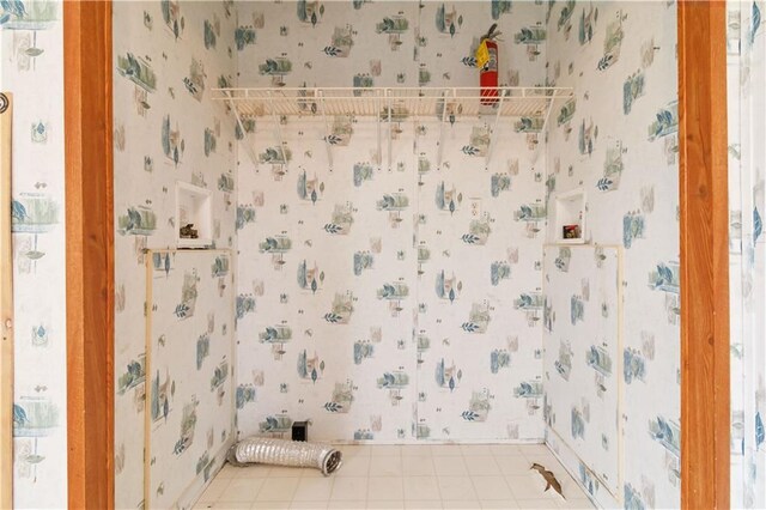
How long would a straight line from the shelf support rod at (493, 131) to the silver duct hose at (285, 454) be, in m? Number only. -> 1.66
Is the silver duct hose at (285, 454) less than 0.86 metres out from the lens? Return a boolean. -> False
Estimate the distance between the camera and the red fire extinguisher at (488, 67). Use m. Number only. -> 2.21
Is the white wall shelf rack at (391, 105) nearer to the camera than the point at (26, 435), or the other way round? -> point at (26, 435)
